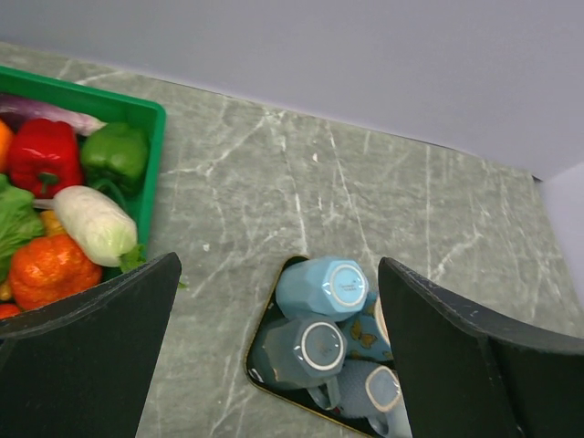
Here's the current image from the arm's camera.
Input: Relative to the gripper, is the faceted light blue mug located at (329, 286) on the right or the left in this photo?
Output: right
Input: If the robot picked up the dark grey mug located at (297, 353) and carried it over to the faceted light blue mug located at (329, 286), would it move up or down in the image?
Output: up
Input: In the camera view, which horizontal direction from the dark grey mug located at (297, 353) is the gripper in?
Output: left
